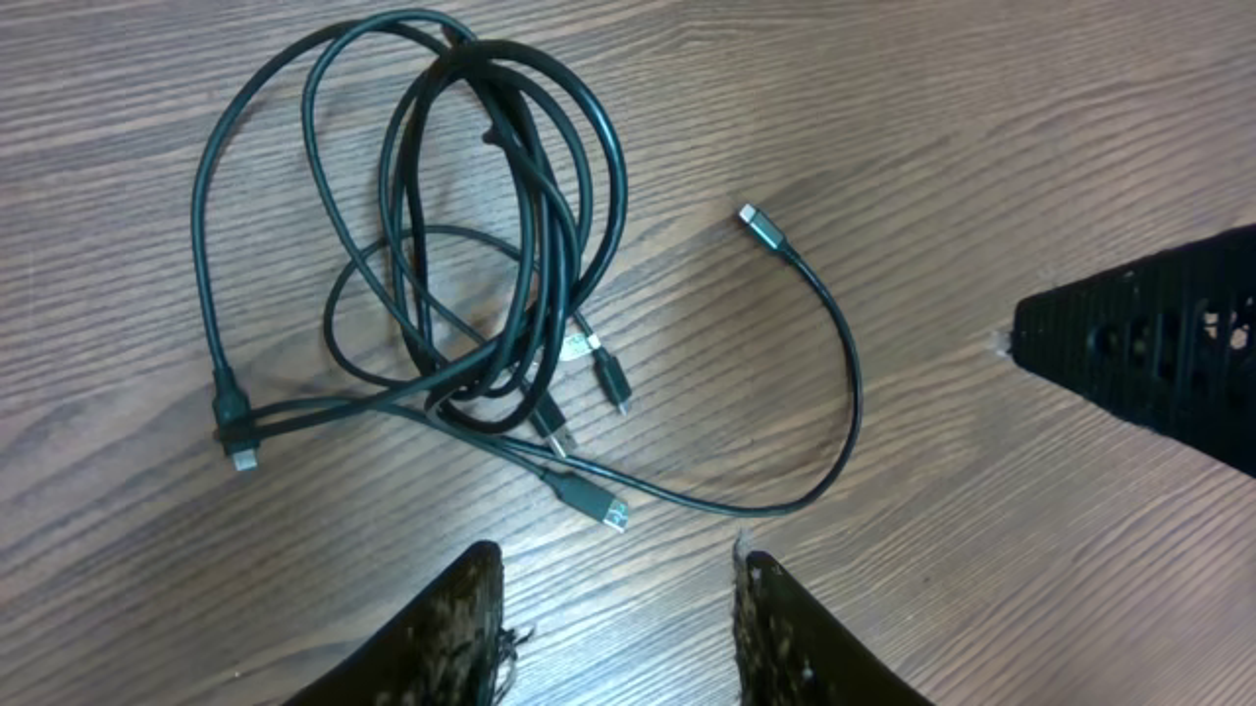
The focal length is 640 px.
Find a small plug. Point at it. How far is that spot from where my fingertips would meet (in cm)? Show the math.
Where the fingertips would meet: pixel (623, 579), depth ≈ 9.5 cm
Small plug: pixel (577, 491), depth ≈ 29.7 cm
Forward = object depth - fingertip depth = 29.7 - 9.5 = 20.2 cm
Right of the fingertips ≈ -2.3 cm
Down from the fingertips ≈ 3.0 cm
Distance = √(forward² + right² + down²) = √(20.2² + (-2.3)² + 3.0²) = 20.6 cm
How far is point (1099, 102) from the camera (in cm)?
42.2
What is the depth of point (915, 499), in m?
0.372
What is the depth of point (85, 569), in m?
0.239
